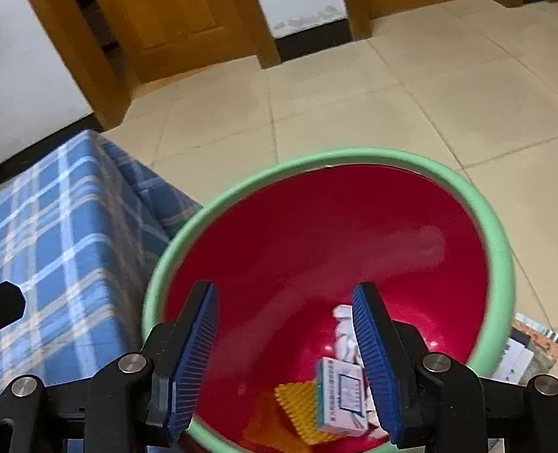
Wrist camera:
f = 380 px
[request] what is distance between the surface at column 486, row 220 and the surface at column 263, row 80
Report lengths in inches.
[reply] 60.4 inches
[request] depth of the surface at column 180, row 63 relative to the surface at column 460, row 120, how much more
Report lengths in inches.
[reply] 33.4 inches
[request] Along the viewing direction, how far away is the surface at column 477, row 180, in inches?
[reply] 34.5 inches
